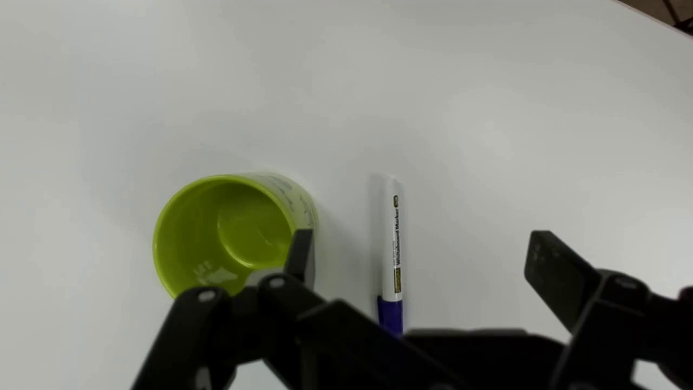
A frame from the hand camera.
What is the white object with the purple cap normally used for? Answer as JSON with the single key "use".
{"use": "writing on a whiteboard"}

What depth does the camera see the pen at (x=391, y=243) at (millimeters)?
304 mm

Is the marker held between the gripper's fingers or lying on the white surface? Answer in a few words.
Lying on the surface

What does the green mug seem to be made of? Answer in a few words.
Glazed ceramic

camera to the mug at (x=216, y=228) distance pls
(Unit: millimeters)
298 mm

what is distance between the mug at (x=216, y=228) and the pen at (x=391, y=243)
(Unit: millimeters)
132 mm

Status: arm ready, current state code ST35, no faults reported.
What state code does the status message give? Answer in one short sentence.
The state code is ST35.

